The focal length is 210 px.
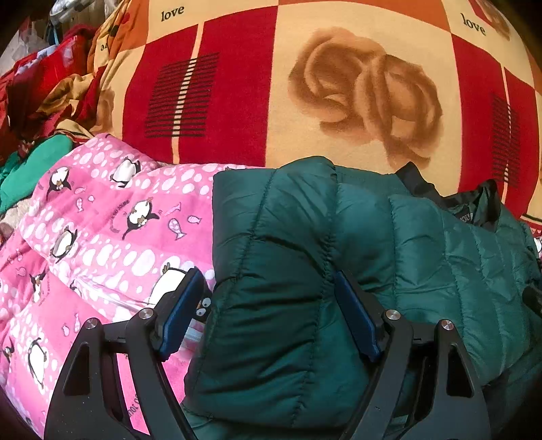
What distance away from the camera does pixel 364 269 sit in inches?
4.28

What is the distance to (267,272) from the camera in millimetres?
101

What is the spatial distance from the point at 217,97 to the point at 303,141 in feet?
0.430

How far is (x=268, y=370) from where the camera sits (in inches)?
3.05

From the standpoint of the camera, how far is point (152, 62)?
0.802 ft

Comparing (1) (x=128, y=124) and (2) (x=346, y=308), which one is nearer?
(2) (x=346, y=308)

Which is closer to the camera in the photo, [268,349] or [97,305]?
[268,349]

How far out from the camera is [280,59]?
0.204 m

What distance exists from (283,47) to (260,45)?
0.033m

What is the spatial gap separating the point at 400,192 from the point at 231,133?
207 millimetres

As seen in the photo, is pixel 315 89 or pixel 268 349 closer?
pixel 268 349

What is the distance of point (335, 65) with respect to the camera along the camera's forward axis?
7.40 inches

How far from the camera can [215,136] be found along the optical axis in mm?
251

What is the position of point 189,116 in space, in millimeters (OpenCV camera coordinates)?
(-111, -147, 252)

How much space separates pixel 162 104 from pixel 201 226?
0.739ft

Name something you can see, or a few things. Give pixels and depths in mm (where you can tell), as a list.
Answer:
- black inner collar [474, 202]
- pink quilted cover [101, 230]: 180 mm
- large fleece blanket [236, 84]: 228 mm
- plain green garment [30, 169]
- dark green quilted puffer jacket [305, 244]: 114 mm

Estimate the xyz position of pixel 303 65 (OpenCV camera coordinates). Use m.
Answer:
(0.042, -0.189, 0.198)

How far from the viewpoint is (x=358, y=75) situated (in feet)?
0.607
